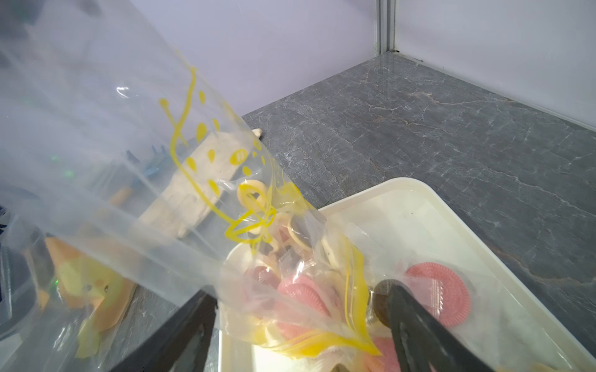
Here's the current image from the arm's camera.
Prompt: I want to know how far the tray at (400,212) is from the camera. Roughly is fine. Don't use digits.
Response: Twenty-two centimetres

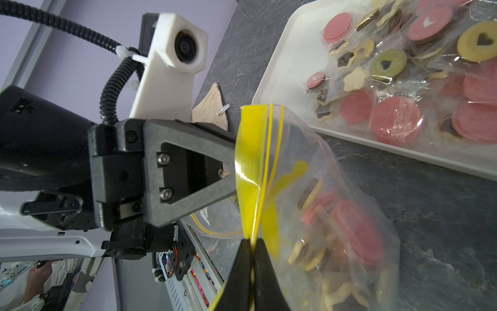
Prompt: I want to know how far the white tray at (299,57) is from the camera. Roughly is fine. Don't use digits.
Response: Thirty-four centimetres

